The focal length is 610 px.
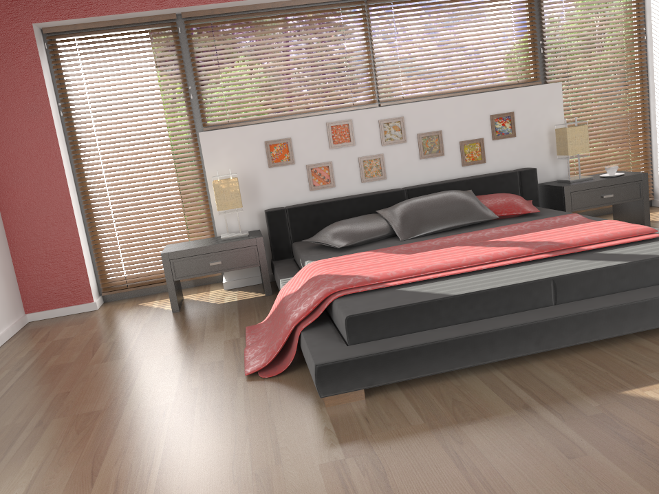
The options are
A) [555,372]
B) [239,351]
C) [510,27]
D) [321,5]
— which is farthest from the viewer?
[510,27]

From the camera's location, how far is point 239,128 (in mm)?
4543

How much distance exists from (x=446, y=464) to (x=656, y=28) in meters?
4.78

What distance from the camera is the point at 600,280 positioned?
2.65m

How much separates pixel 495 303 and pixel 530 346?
0.23m

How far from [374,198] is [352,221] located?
528 mm

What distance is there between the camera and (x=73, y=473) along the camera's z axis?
85.5 inches

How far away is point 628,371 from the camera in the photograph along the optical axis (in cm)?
232

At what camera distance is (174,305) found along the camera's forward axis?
166 inches

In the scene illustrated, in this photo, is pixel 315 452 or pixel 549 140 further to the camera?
pixel 549 140

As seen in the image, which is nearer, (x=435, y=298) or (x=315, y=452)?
(x=315, y=452)

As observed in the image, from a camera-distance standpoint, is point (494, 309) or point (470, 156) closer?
point (494, 309)

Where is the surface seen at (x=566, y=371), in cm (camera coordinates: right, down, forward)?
(93, 49, 240)

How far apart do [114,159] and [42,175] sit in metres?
0.52

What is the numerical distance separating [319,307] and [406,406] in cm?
71

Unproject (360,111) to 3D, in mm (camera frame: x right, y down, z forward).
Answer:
(234, -1039, 4669)

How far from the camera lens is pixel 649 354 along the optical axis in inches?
96.1

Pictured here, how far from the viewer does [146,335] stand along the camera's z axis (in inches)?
149

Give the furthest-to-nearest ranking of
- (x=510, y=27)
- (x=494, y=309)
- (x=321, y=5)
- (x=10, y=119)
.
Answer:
(x=510, y=27) > (x=321, y=5) > (x=10, y=119) > (x=494, y=309)

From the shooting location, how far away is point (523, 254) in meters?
2.96

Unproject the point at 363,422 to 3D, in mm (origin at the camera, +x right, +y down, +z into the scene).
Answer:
(125, 642, 2226)

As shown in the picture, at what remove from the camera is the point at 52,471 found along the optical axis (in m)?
2.21

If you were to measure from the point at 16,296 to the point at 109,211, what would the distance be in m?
0.91
